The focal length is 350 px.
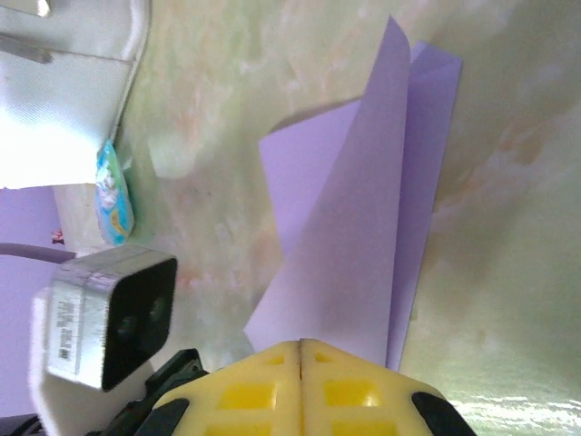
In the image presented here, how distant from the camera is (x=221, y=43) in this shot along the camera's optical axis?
0.171 metres

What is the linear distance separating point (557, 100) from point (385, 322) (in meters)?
0.076

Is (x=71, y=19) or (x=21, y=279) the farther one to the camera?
(x=21, y=279)

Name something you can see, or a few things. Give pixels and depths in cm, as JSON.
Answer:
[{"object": "paper", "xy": [363, 228], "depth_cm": 10.9}]

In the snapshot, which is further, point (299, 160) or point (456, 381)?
point (299, 160)

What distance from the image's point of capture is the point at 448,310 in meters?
0.103

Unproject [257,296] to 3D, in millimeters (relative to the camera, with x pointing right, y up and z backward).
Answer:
(-18, -40, -180)

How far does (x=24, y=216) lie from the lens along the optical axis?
704 millimetres

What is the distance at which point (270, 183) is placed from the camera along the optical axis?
0.157 m

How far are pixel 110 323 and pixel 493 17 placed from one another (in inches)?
5.41

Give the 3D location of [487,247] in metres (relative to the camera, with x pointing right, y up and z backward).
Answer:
(0.051, -0.008, -0.093)

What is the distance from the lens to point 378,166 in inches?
4.05

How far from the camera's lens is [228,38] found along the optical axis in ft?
0.545

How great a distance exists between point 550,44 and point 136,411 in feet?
0.570

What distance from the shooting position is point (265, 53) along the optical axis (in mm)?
148

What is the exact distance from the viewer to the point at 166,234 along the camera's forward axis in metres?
0.261

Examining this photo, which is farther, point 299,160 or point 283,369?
point 299,160

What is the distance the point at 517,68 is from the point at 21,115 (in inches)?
12.08
